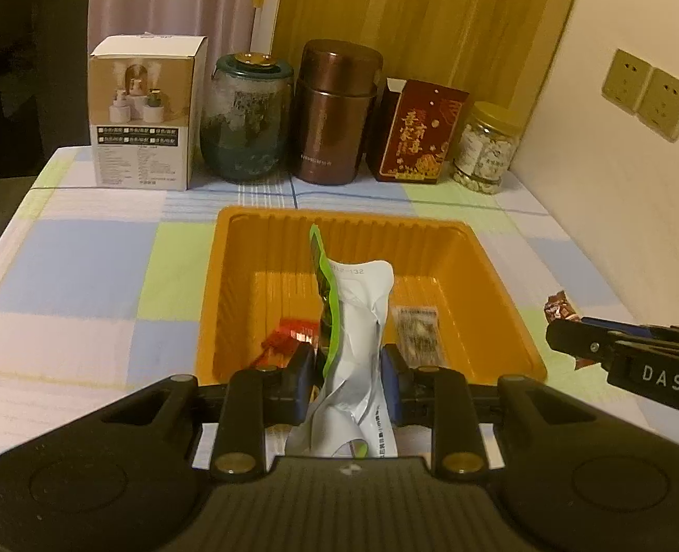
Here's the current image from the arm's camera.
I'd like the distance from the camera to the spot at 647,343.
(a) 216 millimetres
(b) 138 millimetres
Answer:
b
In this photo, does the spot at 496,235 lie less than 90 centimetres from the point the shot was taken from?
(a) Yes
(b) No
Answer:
a
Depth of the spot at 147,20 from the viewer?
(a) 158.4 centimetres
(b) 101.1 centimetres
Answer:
b
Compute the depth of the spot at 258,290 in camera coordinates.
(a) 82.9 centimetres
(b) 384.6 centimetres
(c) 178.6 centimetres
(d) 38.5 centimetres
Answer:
d
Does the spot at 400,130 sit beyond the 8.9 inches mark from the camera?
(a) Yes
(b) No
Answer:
a
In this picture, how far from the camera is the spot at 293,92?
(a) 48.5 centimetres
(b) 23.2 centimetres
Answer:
a
